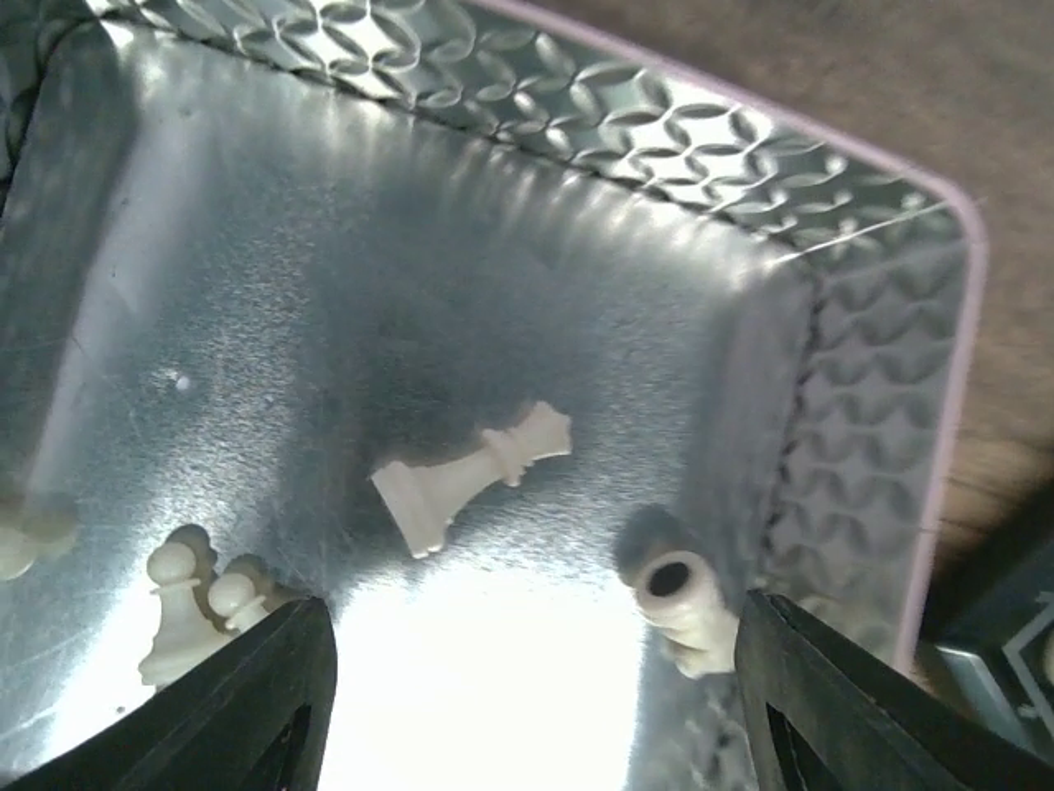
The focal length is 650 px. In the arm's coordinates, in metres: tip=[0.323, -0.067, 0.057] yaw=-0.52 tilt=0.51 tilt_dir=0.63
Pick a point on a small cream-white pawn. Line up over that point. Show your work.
Small cream-white pawn: pixel (236, 600)
Where the gripper would land: (489, 565)
Offset right in the image ≈ -0.050 m
Offset up in the image ≈ -0.002 m
Image right, in the arm's axes = (cos(yaw), sin(yaw)) = (cos(-0.52), sin(-0.52)) = (0.868, -0.497)
Image up, in the arm's axes = (-sin(yaw), cos(yaw)) = (0.497, 0.868)
Move = offset right · image right + offset up · image up = -0.050 · (0.868, -0.497) + (-0.002) · (0.497, 0.868) = (-0.044, 0.023) m
Target = tip + move = (0.323, -0.067) + (-0.044, 0.023) = (0.279, -0.044) m
Distance to move = √((-0.044)² + 0.023²) = 0.050 m
Lined up already (within 0.02 m)? 0.050 ≥ 0.02, so no
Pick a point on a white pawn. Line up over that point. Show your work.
White pawn: pixel (188, 638)
Where the gripper would land: (489, 565)
Offset right in the image ≈ -0.058 m
Offset up in the image ≈ -0.008 m
Image right, in the arm's axes = (cos(yaw), sin(yaw)) = (cos(-0.52), sin(-0.52)) = (0.868, -0.497)
Image up, in the arm's axes = (-sin(yaw), cos(yaw)) = (0.497, 0.868)
Move = offset right · image right + offset up · image up = -0.058 · (0.868, -0.497) + (-0.008) · (0.497, 0.868) = (-0.054, 0.022) m
Target = tip + move = (0.323, -0.067) + (-0.054, 0.022) = (0.269, -0.045) m
Distance to move = √((-0.054)² + 0.022²) = 0.058 m
Lined up already (within 0.02 m)? 0.058 ≥ 0.02, so no
